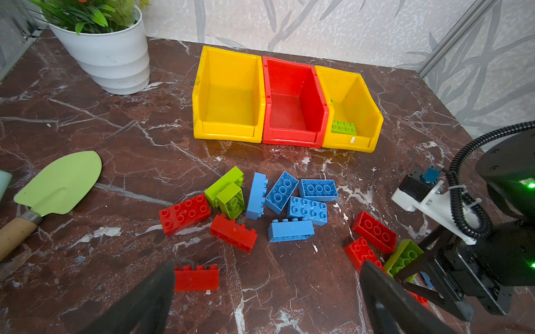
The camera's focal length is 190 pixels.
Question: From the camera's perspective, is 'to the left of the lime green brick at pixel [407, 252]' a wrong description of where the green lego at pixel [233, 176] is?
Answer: no

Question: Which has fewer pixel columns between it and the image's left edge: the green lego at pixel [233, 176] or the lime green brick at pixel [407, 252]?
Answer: the green lego

